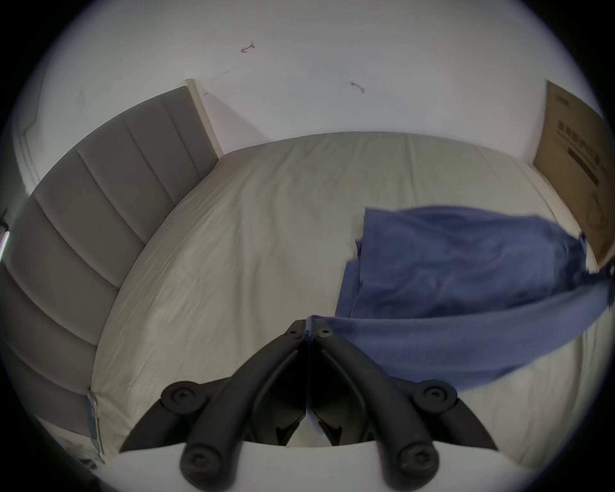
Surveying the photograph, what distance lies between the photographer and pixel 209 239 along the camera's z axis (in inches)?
11.96

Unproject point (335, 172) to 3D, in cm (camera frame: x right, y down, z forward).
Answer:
(6.0, -16.0, 36.6)

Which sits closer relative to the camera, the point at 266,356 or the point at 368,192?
the point at 266,356

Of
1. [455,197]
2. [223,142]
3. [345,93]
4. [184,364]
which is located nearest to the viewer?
[184,364]

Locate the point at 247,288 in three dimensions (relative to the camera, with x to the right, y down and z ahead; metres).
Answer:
(-0.077, 0.054, 0.223)

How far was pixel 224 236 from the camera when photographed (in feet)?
0.983

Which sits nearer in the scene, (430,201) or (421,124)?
(430,201)

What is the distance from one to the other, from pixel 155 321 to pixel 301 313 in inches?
9.67

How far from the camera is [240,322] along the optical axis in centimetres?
19.4

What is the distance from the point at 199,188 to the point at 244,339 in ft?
1.669

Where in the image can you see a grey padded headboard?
(100, 216)

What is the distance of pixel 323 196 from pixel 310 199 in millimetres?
24

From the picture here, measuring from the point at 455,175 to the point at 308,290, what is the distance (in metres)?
0.402

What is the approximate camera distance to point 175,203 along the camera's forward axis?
0.468 m

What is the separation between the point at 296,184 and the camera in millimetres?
360

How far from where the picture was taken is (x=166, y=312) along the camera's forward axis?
21.9 cm

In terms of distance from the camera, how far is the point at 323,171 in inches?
14.89

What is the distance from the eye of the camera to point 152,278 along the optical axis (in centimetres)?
27.5
